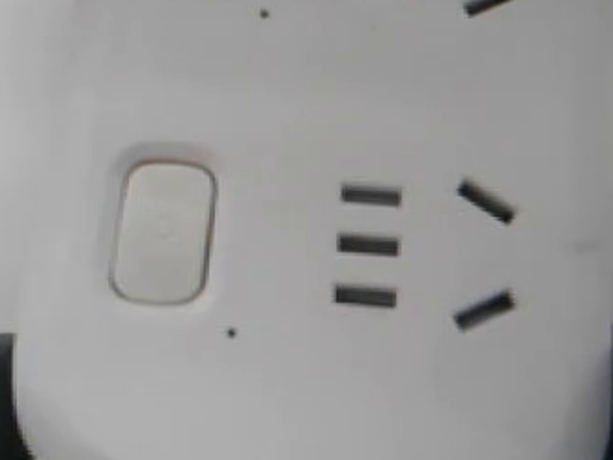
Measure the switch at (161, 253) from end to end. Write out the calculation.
Real size ≈ 1.6 cm
Edge pixels: (155, 304), (172, 163)
Size in the image = √((172 − 155)² + (304 − 163)²) = 142 px
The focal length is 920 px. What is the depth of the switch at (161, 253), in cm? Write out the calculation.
Distance from the camera = focal length × real size / size in the image = 920 × 1.6 / 142 = 10.4 cm
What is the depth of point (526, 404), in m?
0.10
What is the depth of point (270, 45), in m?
0.11
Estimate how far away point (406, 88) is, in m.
0.11
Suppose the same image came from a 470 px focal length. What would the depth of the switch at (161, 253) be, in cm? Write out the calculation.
Distance from the camera = focal length × real size / size in the image = 470 × 1.6 / 142 = 5.3 cm
